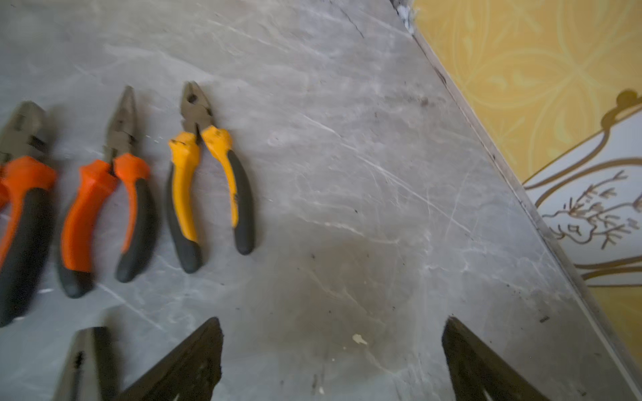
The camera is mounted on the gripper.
Work out how far left or right the pliers at 196,113 is from the claw. Tell me briefly. -> It comes to 119 millimetres left.
Vertically, in the gripper's view, how far is the pliers at 196,113 from the jaws' center line? Tell me briefly. -> 64 millimetres up relative to the gripper axis.
how far is the pliers at 196,113 in front of gripper along the direction its pointing
Tell me briefly. -> Roughly 148 millimetres ahead of the tips.
